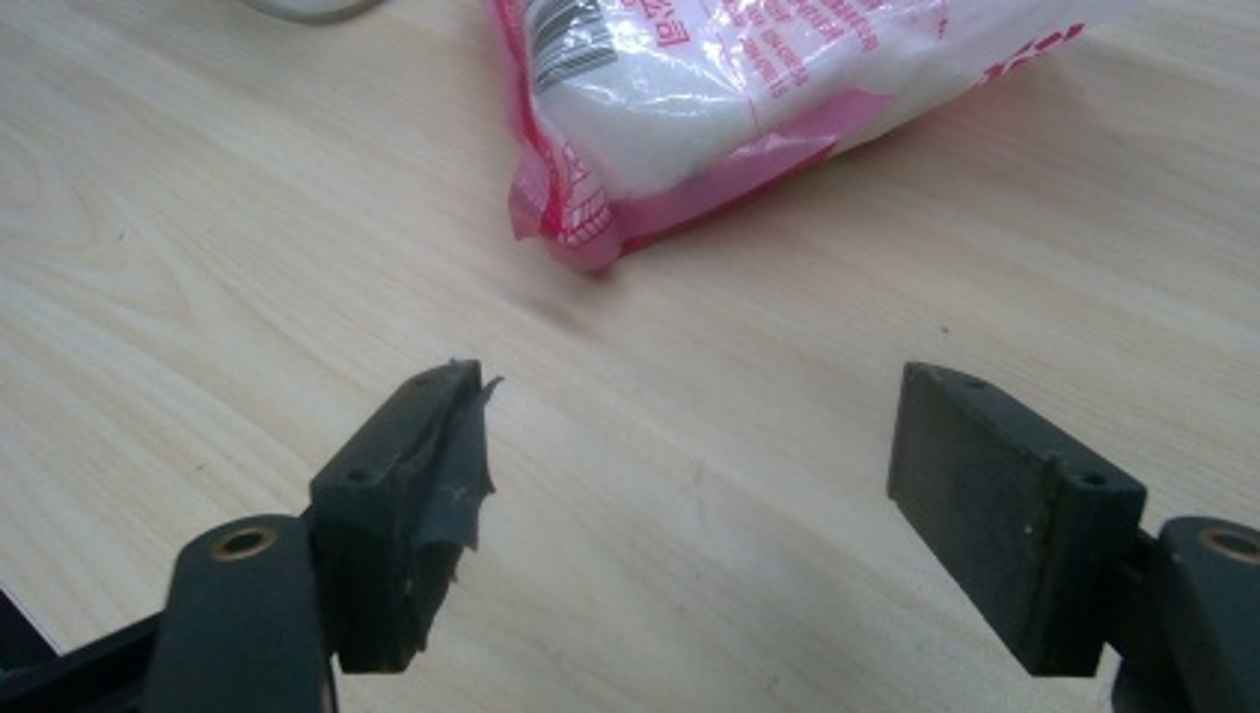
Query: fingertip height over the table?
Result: I'd estimate 33 mm.
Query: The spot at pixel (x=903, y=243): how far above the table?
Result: It's 0 mm up.
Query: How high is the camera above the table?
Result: It's 133 mm up.
